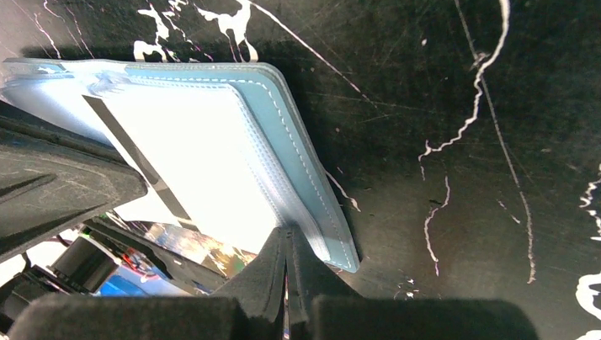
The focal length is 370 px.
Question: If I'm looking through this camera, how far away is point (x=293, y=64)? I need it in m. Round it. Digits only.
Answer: 0.09

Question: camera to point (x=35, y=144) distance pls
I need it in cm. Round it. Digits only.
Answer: 14

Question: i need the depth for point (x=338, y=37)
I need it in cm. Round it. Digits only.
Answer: 8

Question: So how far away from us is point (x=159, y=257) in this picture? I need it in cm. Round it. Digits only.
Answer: 40

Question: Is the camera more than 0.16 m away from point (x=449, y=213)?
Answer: No.

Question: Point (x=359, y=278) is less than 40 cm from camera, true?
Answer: Yes.

